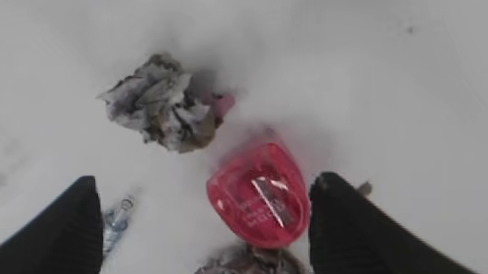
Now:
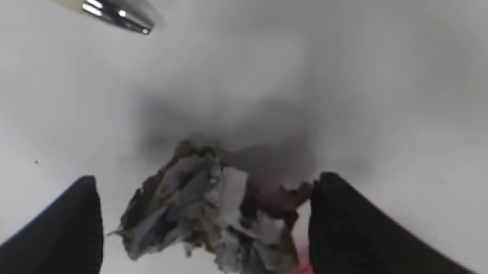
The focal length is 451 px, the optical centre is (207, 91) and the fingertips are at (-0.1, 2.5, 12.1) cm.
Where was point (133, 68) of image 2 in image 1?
[112, 7]
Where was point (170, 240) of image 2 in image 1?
[135, 116]
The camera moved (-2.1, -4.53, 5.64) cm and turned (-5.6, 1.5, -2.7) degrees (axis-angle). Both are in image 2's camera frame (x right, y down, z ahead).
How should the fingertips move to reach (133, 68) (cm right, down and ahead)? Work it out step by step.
In image 1: (112, 7)
Lens distortion: small
Without the rotation = (112, 7) rotated by (5.6, -1.5, 2.7) degrees = (102, -45)
Disparity in y = -45 − 68 = -113 px
Pixels from centre = -45 − 91 = -136 px
Depth = (focal length × move down − pixels from centre × move ahead) ÷ disparity = (451 × (-4.53) − (-136) × 5.64) ÷ (-113) = (-2043.03 − (-767.04)) ÷ (-113) = -1275.99 ÷ (-113) = 11.3 cm
Right of the camera = (x − centre x) × depth ÷ focal length = (133 − 207) × 11.3 ÷ 451 = -1.9 cm
Down from the camera = (y − centre y) × depth ÷ focal length = (68 − 91) × 11.3 ÷ 451 = -0.6 cm
From the fingertips = (right, down, depth) − fingertips = (-1.9, -0.6, 11.3) − (-0.1, 2.5, 12.1) = (-1.8, -3.1, -0.8) cm
Between the fingers? no
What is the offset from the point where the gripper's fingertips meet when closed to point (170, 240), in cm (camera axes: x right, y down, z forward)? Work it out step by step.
In image 1: (135, 116)
Lens distortion: small
Without the rotation = (135, 116) rotated by (5.6, -1.5, 2.7) degrees = (123, 68)
Disparity in y = 68 − 240 = -172 px
Pixels from centre = 68 − 91 = -23 px
Depth = (focal length × move down − pixels from centre × move ahead) ÷ disparity = (451 × (-4.53) − (-23) × 5.64) ÷ (-172) = (-2043.03 − (-129.72)) ÷ (-172) = -1913.31 ÷ (-172) = 11.1 cm
Right of the camera = (x − centre x) × depth ÷ focal length = (170 − 207) × 11.1 ÷ 451 = -0.9 cm
Down from the camera = (y − centre y) × depth ÷ focal length = (240 − 91) × 11.1 ÷ 451 = 3.7 cm
From the fingertips = (right, down, depth) − fingertips = (-0.9, 3.7, 11.1) − (-0.1, 2.5, 12.1) = (-0.8, 1.2, -1.0) cm
Between the fingers? yes
